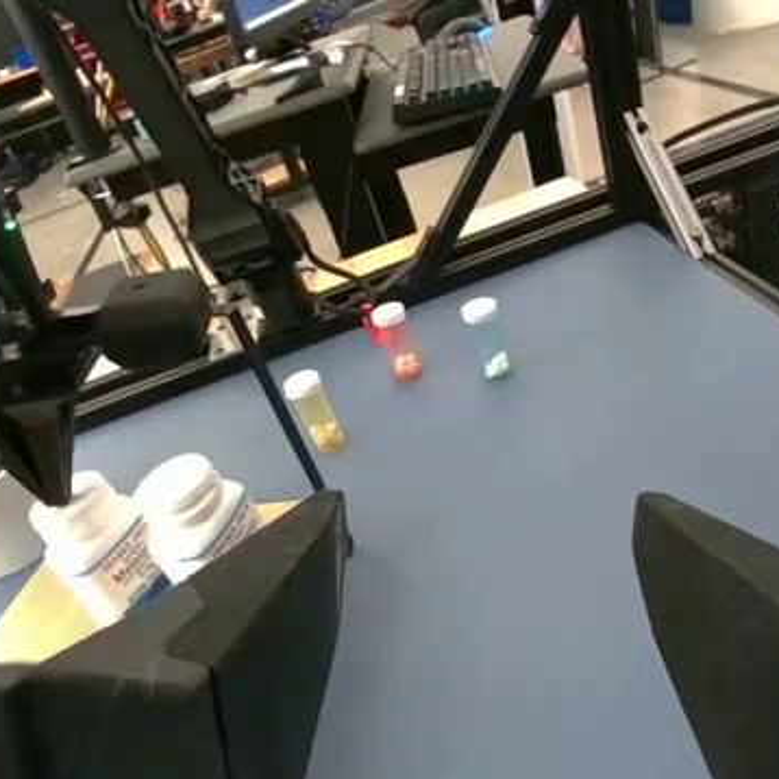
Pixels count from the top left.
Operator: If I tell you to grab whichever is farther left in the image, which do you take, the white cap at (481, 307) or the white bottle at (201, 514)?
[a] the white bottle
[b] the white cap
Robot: a
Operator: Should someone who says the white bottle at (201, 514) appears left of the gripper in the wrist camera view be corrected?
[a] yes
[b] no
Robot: b
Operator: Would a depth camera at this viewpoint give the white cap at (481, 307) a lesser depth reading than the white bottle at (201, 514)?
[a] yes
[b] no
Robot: b
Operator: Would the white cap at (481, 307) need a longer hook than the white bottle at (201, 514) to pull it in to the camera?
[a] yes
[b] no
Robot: a
